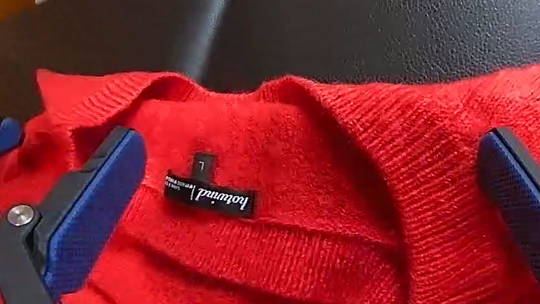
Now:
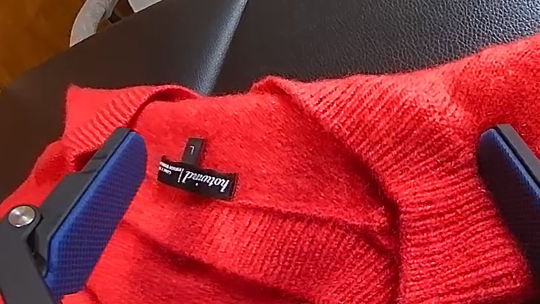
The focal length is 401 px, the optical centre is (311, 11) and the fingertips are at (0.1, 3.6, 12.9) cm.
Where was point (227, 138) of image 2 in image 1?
[242, 152]
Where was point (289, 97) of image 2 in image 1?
[307, 100]
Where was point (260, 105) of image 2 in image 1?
[276, 118]
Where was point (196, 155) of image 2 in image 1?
[207, 171]
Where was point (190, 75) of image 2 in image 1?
[179, 52]
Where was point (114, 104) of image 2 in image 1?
[104, 92]
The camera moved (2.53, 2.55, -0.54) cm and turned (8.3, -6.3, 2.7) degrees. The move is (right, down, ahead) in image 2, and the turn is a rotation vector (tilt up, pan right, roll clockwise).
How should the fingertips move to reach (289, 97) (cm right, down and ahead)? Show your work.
Same point in image 1: (307, 100)
Lens distortion: small
With the camera's turn undone = (307, 100) rotated by (-8.3, 6.3, -2.7) degrees = (358, 163)
Parallax in x = 358 - 289 = 69 px
Pixels from centre = 358 - 311 = 47 px
Depth = (focal length * move right - pixels from centre * move ahead) / parallax = (401 * 2.53 - 47 * (-0.54)) / 69 = (1014.53 - (-25.38)) / 69 = 1039.91 / 69 = 15.1 cm
Right of the camera = (x - centre x) * depth / focal length = (289 - 311) * 15.1 / 401 = -0.8 cm
Down from the camera = (y - centre y) * depth / focal length = (97 - 11) * 15.1 / 401 = 3.2 cm
Offset = (right, down, depth) - fingertips = (-0.8, 3.2, 15.1) - (0.1, 3.6, 12.9) = (-0.9, -0.4, 2.2) cm
If I closed now, would that point be between the fingertips? no
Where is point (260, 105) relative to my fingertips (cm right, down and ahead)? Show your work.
Same point in image 1: (276, 118)
Lens distortion: small
With the camera's turn undone = (276, 118) rotated by (-8.3, 6.3, -2.7) degrees = (326, 183)
Parallax in y = 183 - 105 = 78 px
Pixels from centre = 183 - 11 = 172 px
Depth = (focal length * move down - pixels from centre * move ahead) / parallax = (401 * 2.55 - 172 * (-0.54)) / 78 = (1022.55 - (-92.88)) / 78 = 1115.43 / 78 = 14.3 cm
Right of the camera = (x - centre x) * depth / focal length = (260 - 311) * 14.3 / 401 = -1.8 cm
Down from the camera = (y - centre y) * depth / focal length = (105 - 11) * 14.3 / 401 = 3.4 cm
Offset = (right, down, depth) - fingertips = (-1.8, 3.4, 14.3) - (0.1, 3.6, 12.9) = (-1.9, -0.2, 1.4) cm
If I closed now, would that point be between the fingertips? maybe
